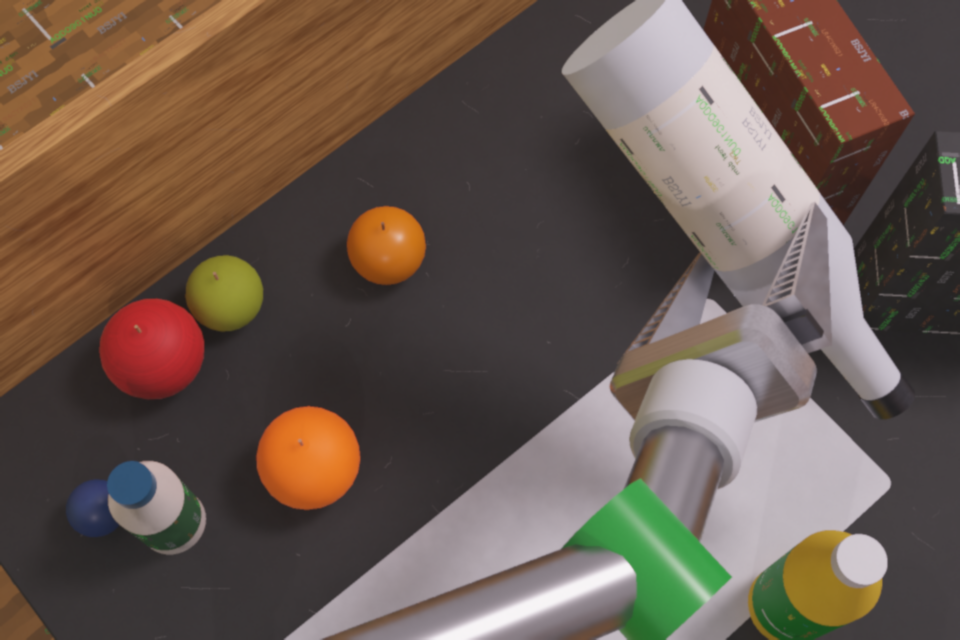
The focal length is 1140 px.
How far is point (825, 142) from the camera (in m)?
0.79
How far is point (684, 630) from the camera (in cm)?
84.4
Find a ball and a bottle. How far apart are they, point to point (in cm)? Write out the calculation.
Ball: at (90, 509), depth ≈ 83.7 cm
Bottle: at (818, 586), depth ≈ 71.5 cm
Offset across the image ≈ 49.8 cm
Depth offset = 83.7 - 71.5 = 12.2 cm
Total distance = √(offset across the image² + depth offset²) = √(49.8² + 12.2²) = 51.3 cm
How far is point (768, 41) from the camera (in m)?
0.81
